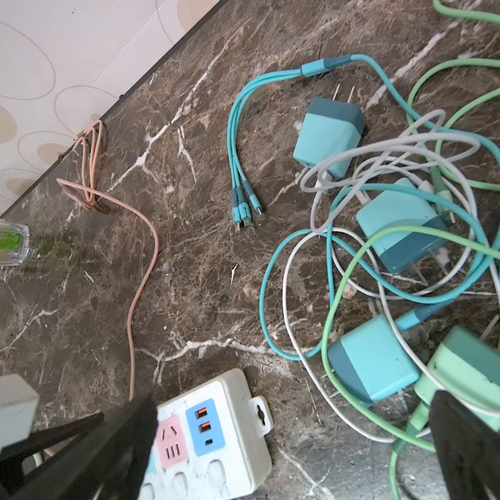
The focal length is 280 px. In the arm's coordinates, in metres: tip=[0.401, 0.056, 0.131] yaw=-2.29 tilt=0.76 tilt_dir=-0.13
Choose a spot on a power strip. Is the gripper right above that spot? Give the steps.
Power strip: at (213, 436)
Going straight down, the gripper lands at: (361, 355)
Error right in the image ≈ -0.115 m
Error up in the image ≈ -0.067 m
Image right, in the arm's axes = (cos(yaw), sin(yaw)) = (cos(-2.29), sin(-2.29)) = (-0.659, -0.752)
Image up, in the arm's axes = (-sin(yaw), cos(yaw)) = (0.752, -0.659)
Move = error right · image right + error up · image up = -0.115 · (-0.659, -0.752) + (-0.067) · (0.752, -0.659) = (0.025, 0.131) m
New position = tip + move = (0.401, 0.056) + (0.025, 0.131) = (0.426, 0.187) m
Length of the move = √(0.025² + 0.131²) = 0.133 m
Lined up (within 0.02 m)? 0.133 ≥ 0.02, so no
